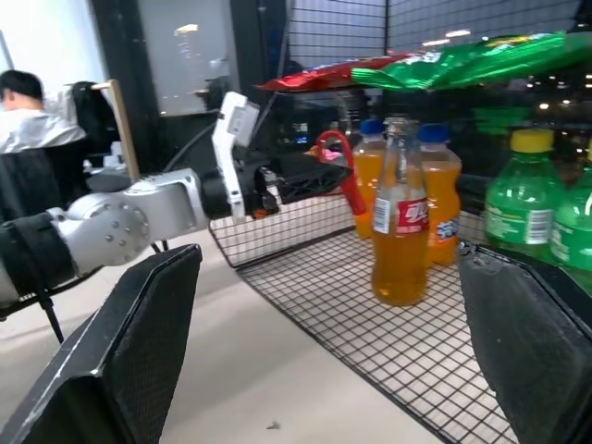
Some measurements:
Along the camera's viewing axis, the spot at pixel (273,157) is 353 mm out.
In the real scene, the spot at pixel (425,172) and the spot at pixel (181,201) are separated by 251 mm, point to point.
A straight line from the spot at pixel (216,420) to the spot at pixel (468,416) would be 169 mm long.
The spot at pixel (443,314) sits 343 mm from the camera.
The distance from the spot at pixel (155,344) to the spot at pixel (273,157) is 295 mm.
The distance from the camera to the spot at pixel (468,416) is 238 mm.
The depth of the spot at pixel (216,420) is 250 mm.
Weighing the spot at pixel (181,201) against the spot at pixel (425,172) for camera distance, the nearer is the spot at pixel (181,201).
